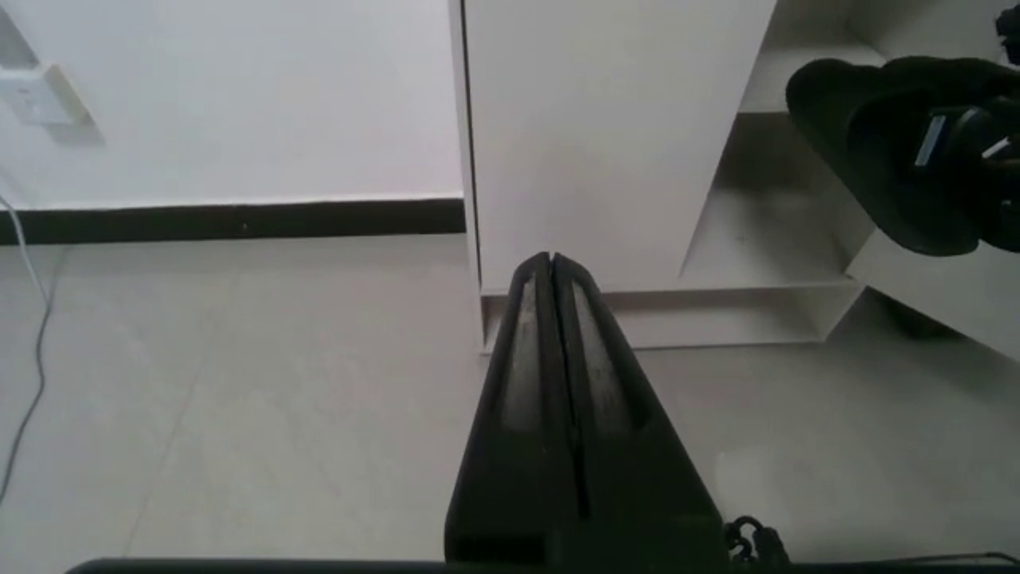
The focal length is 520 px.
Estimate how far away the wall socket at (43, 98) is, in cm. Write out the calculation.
True size ≈ 7.1 cm
Edge pixels: (43, 64), (43, 123)
Apparent size = 123 − 64 = 59 px
Depth = focal length × true size ÷ apparent size = 520 × 7.1 ÷ 59 = 62.6 cm
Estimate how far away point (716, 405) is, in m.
0.63
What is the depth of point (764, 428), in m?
0.61
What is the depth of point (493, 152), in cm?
42.7
